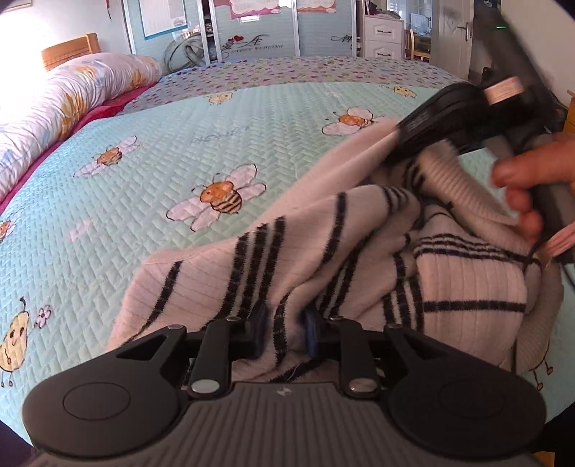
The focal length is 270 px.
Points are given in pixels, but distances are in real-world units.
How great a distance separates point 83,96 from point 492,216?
1109 mm

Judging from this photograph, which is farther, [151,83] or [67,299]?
[151,83]

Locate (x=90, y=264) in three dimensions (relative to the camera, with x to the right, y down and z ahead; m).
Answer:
(-0.239, 0.026, 0.268)

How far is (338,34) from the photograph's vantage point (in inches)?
67.76

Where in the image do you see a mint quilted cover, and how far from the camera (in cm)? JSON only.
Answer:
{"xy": [161, 151], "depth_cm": 46.8}

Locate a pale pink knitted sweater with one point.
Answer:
(359, 259)

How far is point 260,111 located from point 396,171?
47.3cm

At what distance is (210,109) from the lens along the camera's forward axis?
62.4 cm

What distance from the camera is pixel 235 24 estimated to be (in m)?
1.617

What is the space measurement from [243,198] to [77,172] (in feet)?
1.515

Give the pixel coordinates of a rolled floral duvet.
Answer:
[60,104]

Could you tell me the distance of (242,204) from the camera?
32.1 cm

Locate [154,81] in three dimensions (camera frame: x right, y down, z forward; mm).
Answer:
(-708, -890, 1145)

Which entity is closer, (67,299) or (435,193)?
(435,193)

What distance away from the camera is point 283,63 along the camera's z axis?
1085 millimetres

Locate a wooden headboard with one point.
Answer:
[70, 50]

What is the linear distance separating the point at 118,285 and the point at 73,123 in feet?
2.701

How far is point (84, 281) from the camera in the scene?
0.251m

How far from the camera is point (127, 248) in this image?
283mm

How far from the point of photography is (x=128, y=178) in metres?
0.405
